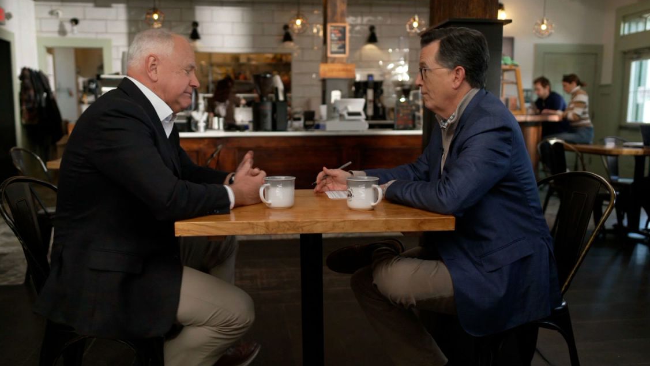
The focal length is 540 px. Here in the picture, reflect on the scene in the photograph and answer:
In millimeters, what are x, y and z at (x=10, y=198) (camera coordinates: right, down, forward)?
(-1119, 56, 1893)

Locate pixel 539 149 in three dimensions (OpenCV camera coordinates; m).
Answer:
(2.54, -0.40, 6.50)

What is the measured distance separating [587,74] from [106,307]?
33.7 ft

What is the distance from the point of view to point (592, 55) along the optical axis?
997 centimetres

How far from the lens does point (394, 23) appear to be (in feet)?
36.2

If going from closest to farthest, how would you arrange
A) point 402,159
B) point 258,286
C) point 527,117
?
point 258,286 → point 402,159 → point 527,117

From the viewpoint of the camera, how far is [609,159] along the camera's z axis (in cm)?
552

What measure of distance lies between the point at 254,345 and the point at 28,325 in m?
1.53

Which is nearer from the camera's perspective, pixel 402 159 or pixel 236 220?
pixel 236 220

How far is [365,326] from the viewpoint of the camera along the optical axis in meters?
2.92

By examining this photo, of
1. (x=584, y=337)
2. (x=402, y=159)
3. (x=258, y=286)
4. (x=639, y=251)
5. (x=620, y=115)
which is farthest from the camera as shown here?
(x=620, y=115)

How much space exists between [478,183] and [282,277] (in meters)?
2.31

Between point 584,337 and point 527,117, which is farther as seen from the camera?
point 527,117

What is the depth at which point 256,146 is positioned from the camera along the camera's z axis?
5550 mm

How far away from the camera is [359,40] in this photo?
35.8 ft

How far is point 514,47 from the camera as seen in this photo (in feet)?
32.4

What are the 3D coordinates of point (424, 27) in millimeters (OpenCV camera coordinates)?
(1846, -2897, 10179)

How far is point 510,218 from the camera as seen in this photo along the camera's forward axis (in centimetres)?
180

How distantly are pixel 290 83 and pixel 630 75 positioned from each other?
238 inches

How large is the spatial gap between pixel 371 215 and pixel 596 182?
0.94m

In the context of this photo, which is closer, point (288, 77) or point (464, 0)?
point (464, 0)

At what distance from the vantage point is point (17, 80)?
853 cm

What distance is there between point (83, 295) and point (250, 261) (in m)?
2.59
